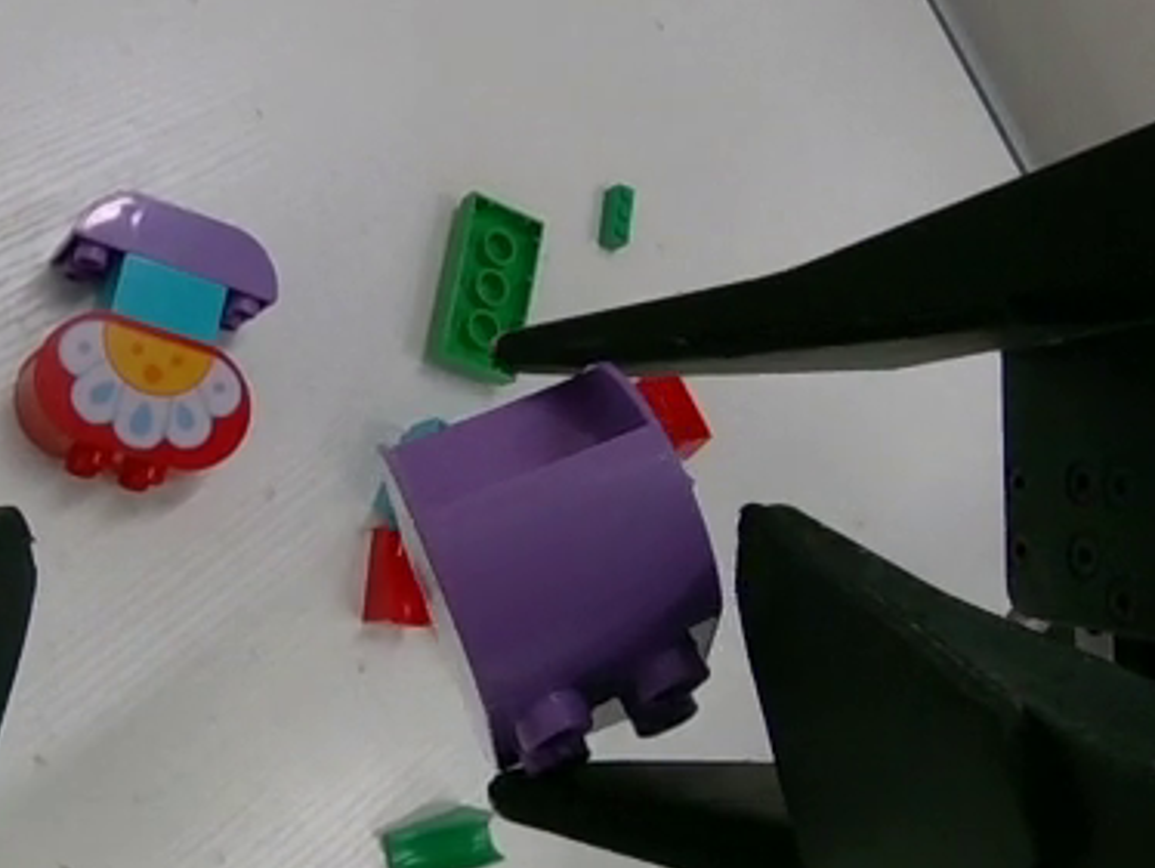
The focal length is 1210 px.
Question: How broad is the purple brick at (548, 508)?
Answer: 3cm

Question: Which of the purple brick at (548, 508) and the green brick at (492, 242) is at the greater distance from the camera?
Answer: The green brick

Question: Estimate, in the real 3D scene, the distance from the green brick at (492, 242) to the purple brick at (548, 508).
Answer: 31cm

